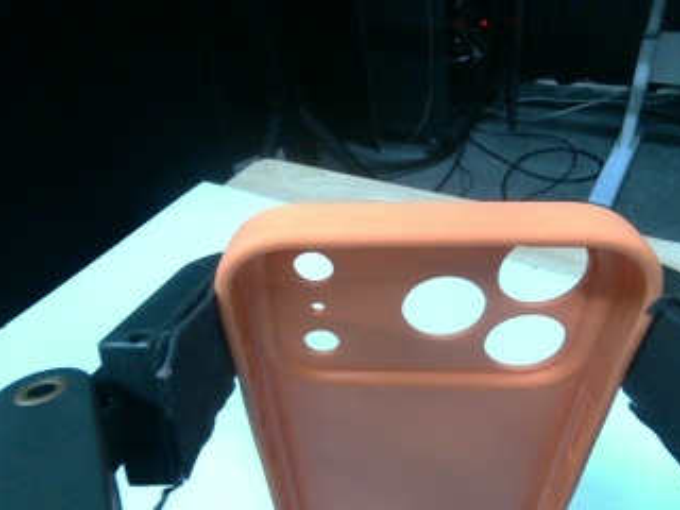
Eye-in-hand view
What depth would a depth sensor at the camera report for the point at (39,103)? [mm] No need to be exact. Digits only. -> 956
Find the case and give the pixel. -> (436,392)
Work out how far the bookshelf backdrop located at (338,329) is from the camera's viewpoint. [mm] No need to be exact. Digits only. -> No bookshelf backdrop visible
